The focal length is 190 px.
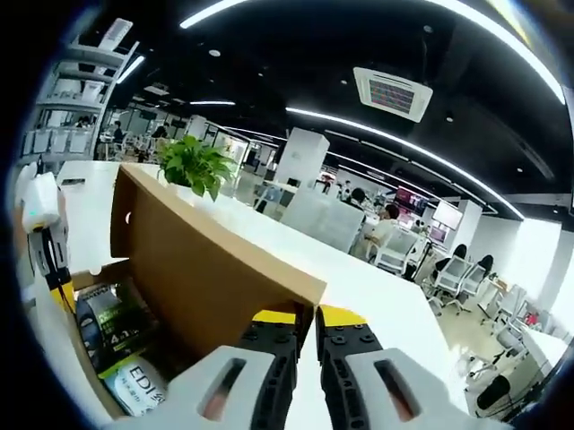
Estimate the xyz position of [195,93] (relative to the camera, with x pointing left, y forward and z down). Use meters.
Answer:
(3.027, 3.827, -3.532)

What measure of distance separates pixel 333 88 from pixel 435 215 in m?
2.809

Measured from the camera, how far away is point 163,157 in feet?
1.884

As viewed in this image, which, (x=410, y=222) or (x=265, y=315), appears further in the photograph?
(x=410, y=222)

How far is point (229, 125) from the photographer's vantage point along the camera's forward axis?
5.073m

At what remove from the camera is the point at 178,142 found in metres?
0.576

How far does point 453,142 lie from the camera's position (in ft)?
7.720

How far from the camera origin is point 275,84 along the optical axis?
9.698ft

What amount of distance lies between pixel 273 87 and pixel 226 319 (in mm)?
4053

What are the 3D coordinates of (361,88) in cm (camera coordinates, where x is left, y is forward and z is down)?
(-79.8, 199.4, -174.0)

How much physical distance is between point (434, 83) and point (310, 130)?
4.075 meters

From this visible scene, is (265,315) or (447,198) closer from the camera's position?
(265,315)

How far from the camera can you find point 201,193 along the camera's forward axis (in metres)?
0.657

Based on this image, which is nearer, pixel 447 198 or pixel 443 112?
pixel 443 112

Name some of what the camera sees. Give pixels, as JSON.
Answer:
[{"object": "brown cardboard lid", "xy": [210, 260]}]

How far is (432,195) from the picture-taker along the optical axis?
491.2cm

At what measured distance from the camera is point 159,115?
164.90 inches

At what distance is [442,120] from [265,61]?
2914 millimetres
